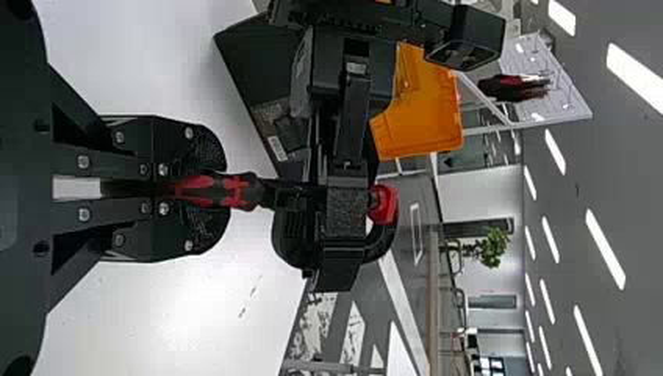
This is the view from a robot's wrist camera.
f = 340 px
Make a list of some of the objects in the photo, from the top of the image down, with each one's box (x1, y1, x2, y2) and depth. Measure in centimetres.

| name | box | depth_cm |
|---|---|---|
| orange plastic bin | [371, 44, 463, 161] | 70.5 |
| green potted plant | [443, 227, 510, 269] | 782.8 |

